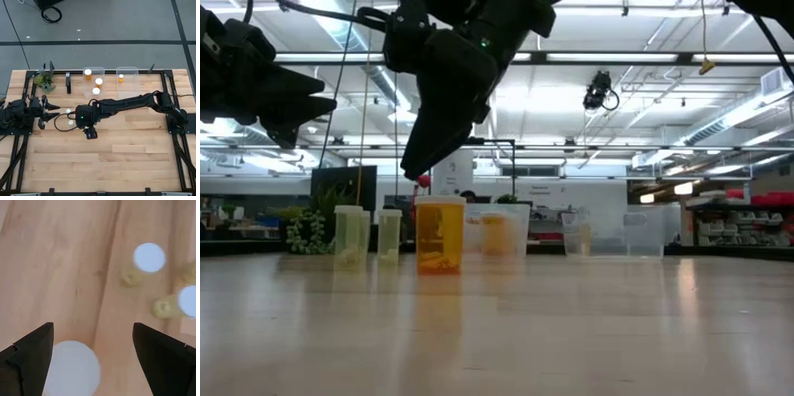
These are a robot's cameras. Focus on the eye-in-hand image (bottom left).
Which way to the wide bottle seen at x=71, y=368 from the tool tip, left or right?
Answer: Confirmed: left.
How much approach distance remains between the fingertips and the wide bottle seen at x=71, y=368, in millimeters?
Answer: Around 7 mm to go.
